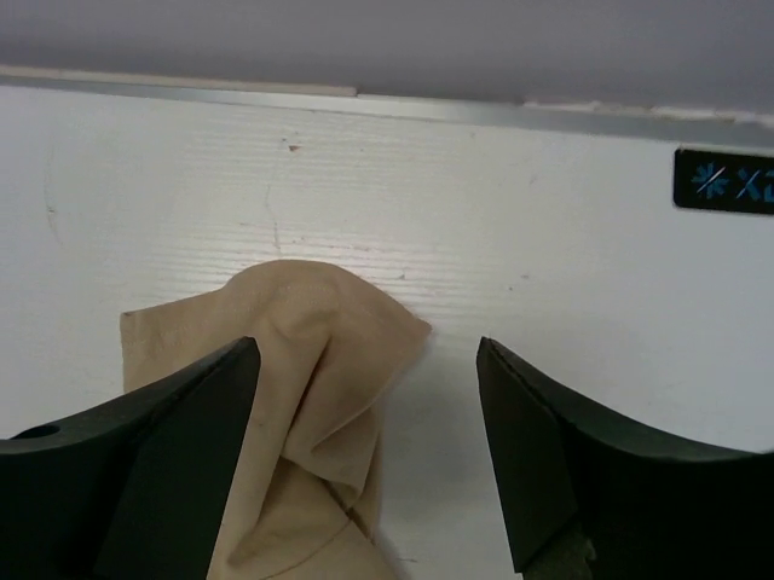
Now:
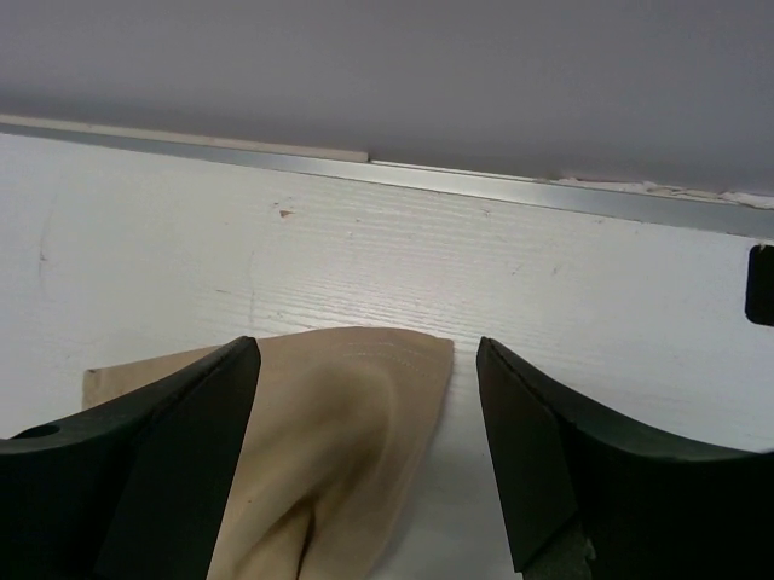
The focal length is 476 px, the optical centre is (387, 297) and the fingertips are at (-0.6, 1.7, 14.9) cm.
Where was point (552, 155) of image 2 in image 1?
[514, 82]
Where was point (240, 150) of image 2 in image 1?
[241, 91]
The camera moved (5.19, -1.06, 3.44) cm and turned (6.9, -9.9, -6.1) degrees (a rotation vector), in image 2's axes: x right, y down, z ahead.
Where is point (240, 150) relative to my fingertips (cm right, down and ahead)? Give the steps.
Match in image 1: (241, 91)
Lens distortion: small
Without the rotation = (241, 91) rotated by (-6.9, 9.9, 6.1) degrees = (349, 152)
Disparity in x = 349 - 240 = 109 px
Pixels from centre = 349 - 387 = -38 px
Depth = (focal length × move right - pixels from centre × move ahead) / disparity = (476 × 5.19 - (-38) × 3.44) / 109 = (2470.44 - (-130.72)) / 109 = 2601.16 / 109 = 23.9 cm
Right of the camera = (x - centre x) × depth / focal length = (240 - 387) × 23.9 / 476 = -7.4 cm
Down from the camera = (y - centre y) × depth / focal length = (150 - 297) × 23.9 / 476 = -7.4 cm
Offset = (right, down, depth) - fingertips = (-7.4, -7.4, 23.9) - (-0.6, 1.7, 14.9) = (-6.8, -9.1, 9.0) cm
Would the fingertips close on that exact spot? no
